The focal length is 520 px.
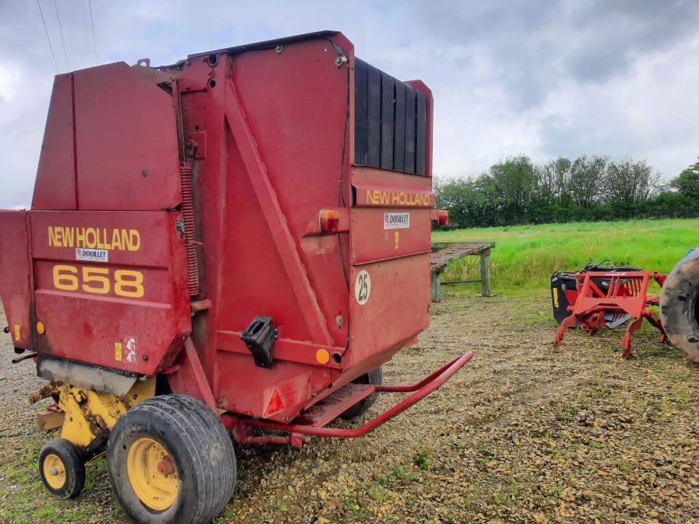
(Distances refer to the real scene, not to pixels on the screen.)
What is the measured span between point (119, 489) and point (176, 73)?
8.23ft

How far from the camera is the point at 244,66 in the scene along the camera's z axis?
3.02m

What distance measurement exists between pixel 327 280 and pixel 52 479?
2334 mm

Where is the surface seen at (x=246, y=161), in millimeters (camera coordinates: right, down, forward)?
(-595, -583, 3000)

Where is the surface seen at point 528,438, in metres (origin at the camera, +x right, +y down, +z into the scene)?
(1.37, 1.36, 3.99)

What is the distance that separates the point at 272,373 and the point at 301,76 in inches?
67.6

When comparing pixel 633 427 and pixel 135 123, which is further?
pixel 633 427

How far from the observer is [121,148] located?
319 centimetres

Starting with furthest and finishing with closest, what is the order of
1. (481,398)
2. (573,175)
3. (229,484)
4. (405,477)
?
(573,175)
(481,398)
(405,477)
(229,484)

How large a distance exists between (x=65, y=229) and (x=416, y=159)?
2375 millimetres

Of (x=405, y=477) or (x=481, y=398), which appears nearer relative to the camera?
(x=405, y=477)

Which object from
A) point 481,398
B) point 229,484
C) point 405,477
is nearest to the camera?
point 229,484

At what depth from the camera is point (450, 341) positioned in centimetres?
720

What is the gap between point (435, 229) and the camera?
36219 millimetres

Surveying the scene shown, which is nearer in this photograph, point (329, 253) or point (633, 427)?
point (329, 253)

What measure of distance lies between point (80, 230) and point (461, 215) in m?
46.4

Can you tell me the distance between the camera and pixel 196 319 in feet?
10.7

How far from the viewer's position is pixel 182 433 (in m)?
2.72

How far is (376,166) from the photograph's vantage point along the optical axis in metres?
3.00

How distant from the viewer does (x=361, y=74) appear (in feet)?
9.22

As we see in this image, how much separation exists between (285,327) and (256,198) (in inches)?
30.5

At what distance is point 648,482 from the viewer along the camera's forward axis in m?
3.25

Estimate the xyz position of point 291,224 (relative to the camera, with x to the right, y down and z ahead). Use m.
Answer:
(-0.33, -0.21, 2.94)
